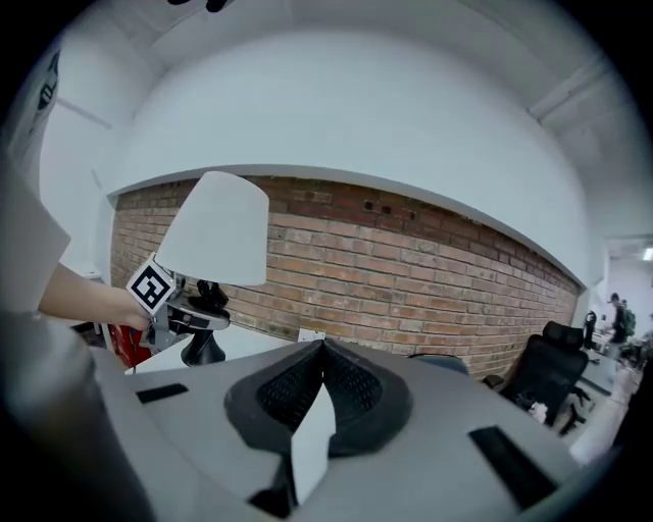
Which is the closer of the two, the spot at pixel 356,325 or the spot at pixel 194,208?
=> The spot at pixel 194,208
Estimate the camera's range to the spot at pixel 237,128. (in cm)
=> ~45.7 cm
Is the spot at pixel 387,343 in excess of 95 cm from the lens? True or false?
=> False
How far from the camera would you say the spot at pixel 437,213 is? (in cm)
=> ~57.3 cm
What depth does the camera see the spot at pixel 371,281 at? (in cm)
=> ~60.0 cm
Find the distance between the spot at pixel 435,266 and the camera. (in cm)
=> ~58.3 cm
